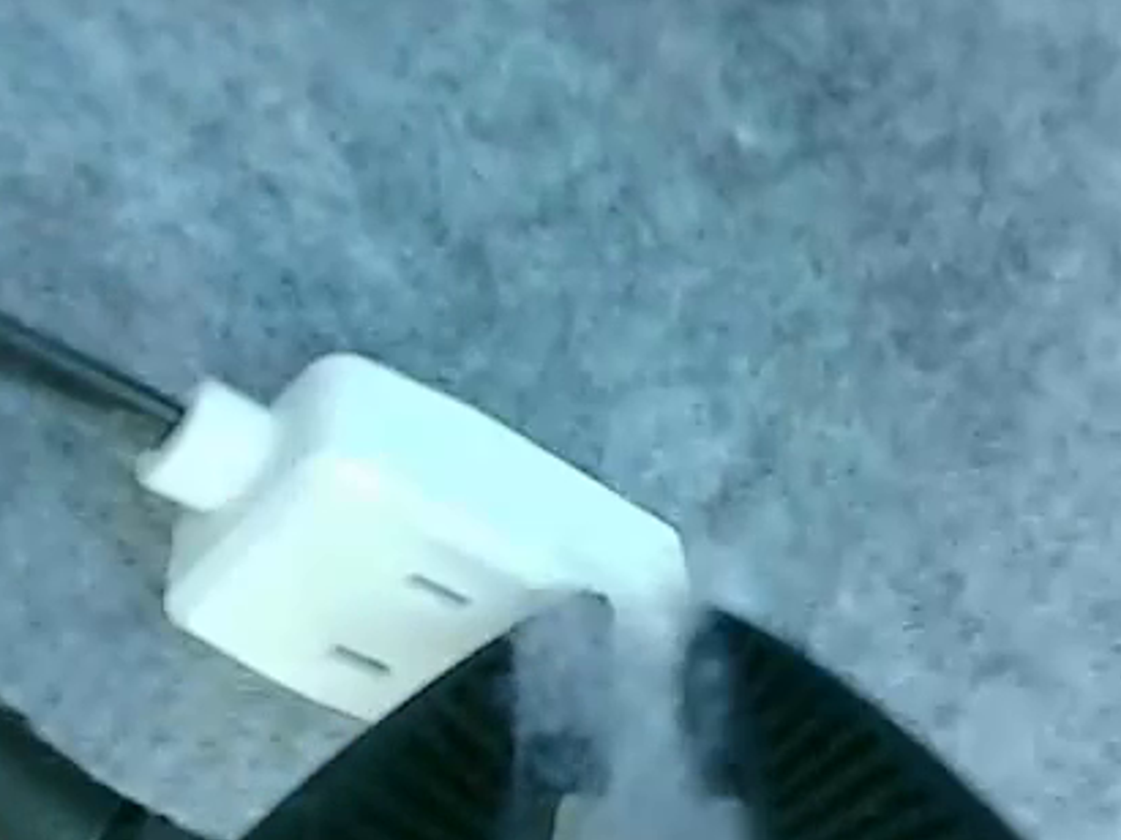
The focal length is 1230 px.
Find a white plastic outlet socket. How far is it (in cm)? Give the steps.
Position in the image: (372, 530)
Opposite edges: (315, 699), (481, 413)
Apparent size = sqrt((481 - 315)**2 + (699 - 413)**2) = 331 px
Actual size ~ 3.5 cm
Distance = focal length * actual size / apparent size = 1230 * 3.5 / 331 = 13.0 cm
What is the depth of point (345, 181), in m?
0.119
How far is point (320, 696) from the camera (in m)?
0.131
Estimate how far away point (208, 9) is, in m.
0.110
